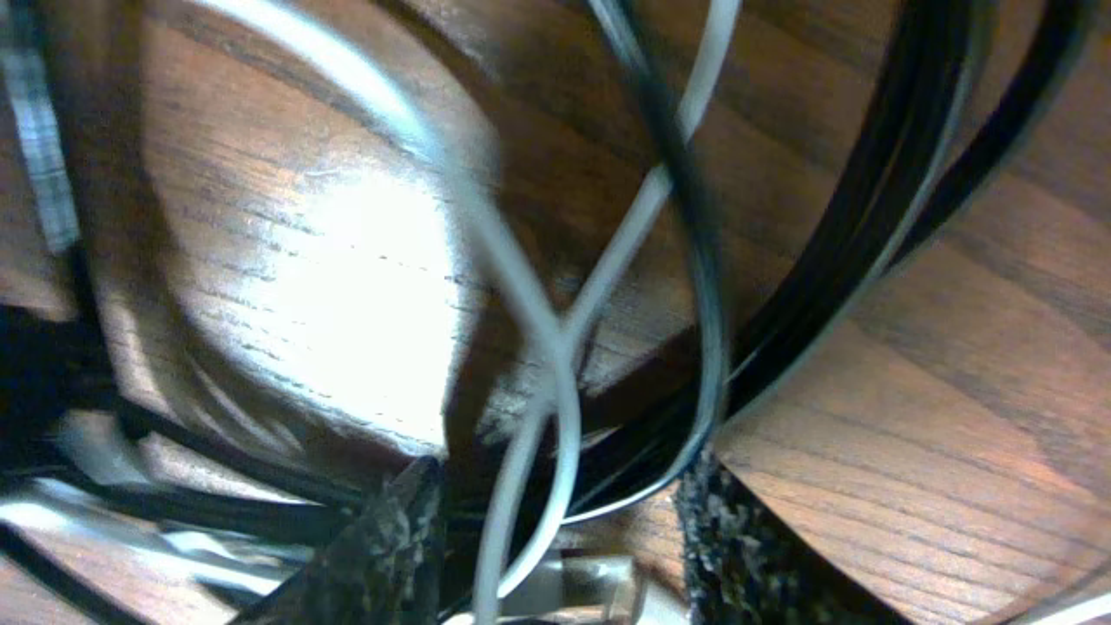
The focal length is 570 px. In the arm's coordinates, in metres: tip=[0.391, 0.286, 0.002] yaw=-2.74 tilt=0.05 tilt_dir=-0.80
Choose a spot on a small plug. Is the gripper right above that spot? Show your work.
Small plug: pixel (591, 582)
Going straight down, the gripper lands at: (550, 491)
Offset right in the image ≈ 0.008 m
Offset up in the image ≈ -0.026 m
Image right, in the arm's axes = (cos(yaw), sin(yaw)) = (cos(-2.74), sin(-2.74)) = (-0.920, -0.391)
Image up, in the arm's axes = (-sin(yaw), cos(yaw)) = (0.391, -0.920)
Move = offset right × image right + offset up × image up = 0.008 × (-0.920, -0.391) + (-0.026) × (0.391, -0.920) = (-0.018, 0.021) m
Goal = tip + move = (0.391, 0.286) + (-0.018, 0.021) = (0.373, 0.307) m
Length of the move = √((-0.018)² + 0.021²) = 0.028 m
Lined up (within 0.02 m)? 0.028 ≥ 0.02, so no
